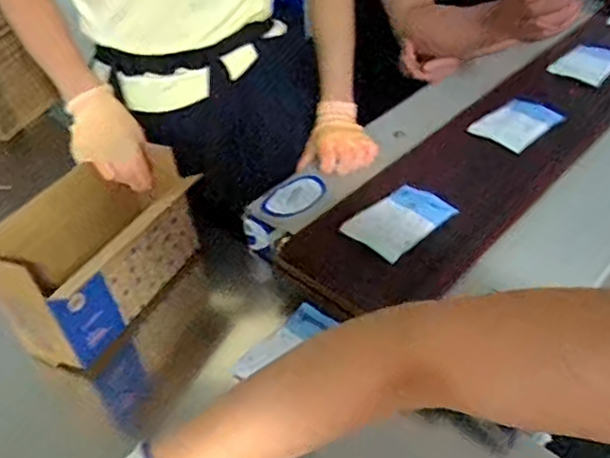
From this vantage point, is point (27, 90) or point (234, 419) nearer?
point (234, 419)

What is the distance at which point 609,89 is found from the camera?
3.833 ft

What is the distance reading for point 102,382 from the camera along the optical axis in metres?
0.754

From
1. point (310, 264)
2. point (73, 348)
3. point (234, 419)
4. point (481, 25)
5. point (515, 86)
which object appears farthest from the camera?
point (515, 86)

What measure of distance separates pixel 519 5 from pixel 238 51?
395 mm

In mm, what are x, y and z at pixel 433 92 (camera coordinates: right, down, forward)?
(261, -278, 1207)

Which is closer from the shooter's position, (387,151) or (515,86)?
(387,151)

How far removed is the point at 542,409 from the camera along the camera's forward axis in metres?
0.343

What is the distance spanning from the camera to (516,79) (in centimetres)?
109.7

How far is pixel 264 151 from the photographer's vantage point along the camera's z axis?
884 millimetres

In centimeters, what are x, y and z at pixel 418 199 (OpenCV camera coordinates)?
(14.8, -3.8, 77.7)

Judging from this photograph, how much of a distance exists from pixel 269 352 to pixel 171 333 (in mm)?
209

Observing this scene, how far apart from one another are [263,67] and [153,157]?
21.0 centimetres

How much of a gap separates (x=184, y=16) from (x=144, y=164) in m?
0.195

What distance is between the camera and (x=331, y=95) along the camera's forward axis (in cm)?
92.9

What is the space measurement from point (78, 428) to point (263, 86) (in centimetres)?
64.0

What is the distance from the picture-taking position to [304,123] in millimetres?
899

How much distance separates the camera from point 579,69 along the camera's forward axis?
42.58 inches

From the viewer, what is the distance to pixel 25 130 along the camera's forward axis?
1144 millimetres

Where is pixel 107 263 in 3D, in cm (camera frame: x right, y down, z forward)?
(-23.0, 4.0, 69.5)

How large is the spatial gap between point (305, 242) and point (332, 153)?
171mm

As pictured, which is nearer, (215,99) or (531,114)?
(215,99)

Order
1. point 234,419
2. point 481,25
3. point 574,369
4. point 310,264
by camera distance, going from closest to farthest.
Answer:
1. point 574,369
2. point 234,419
3. point 310,264
4. point 481,25
